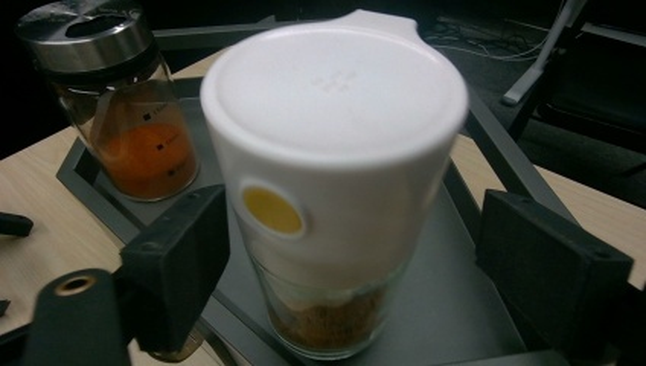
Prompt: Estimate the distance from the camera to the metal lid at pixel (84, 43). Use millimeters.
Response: Its depth is about 145 mm.

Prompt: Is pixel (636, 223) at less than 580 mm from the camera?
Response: Yes

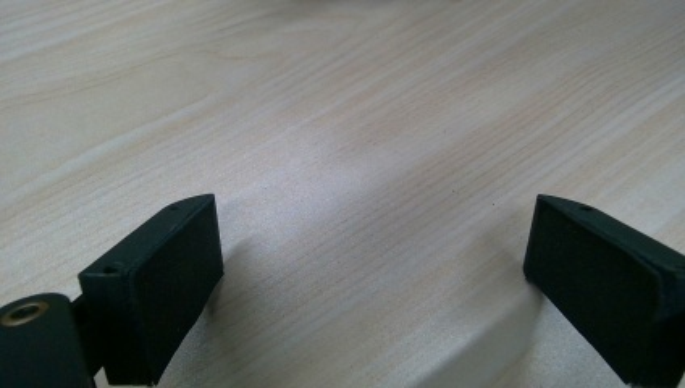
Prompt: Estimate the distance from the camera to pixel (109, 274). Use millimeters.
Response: Its depth is about 65 mm.

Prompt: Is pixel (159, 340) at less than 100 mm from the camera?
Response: Yes

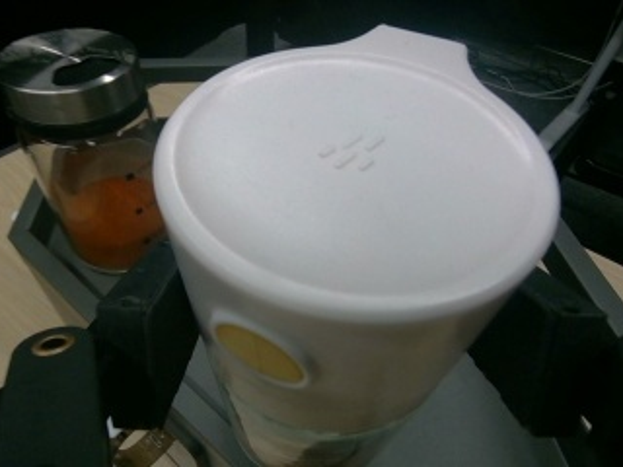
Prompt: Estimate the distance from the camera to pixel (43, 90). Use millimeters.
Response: Its depth is about 143 mm.

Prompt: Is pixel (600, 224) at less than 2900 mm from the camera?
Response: Yes

